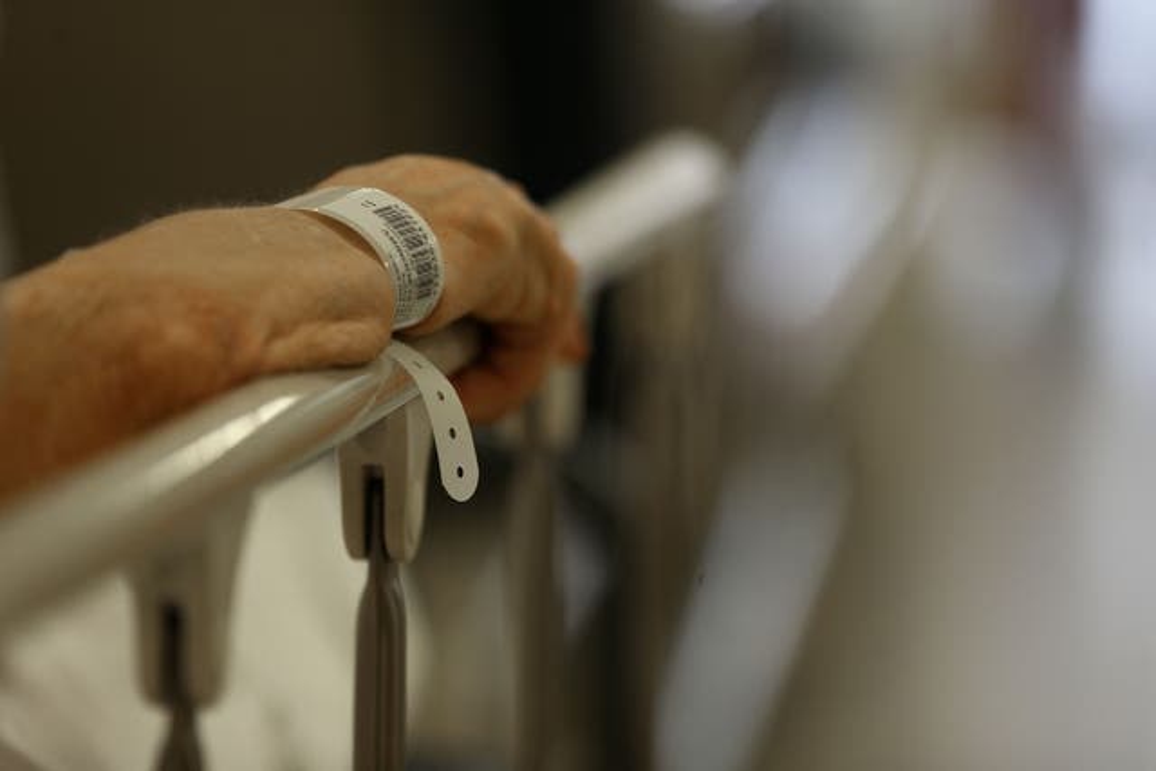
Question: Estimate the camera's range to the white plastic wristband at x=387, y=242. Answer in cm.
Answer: 83.9

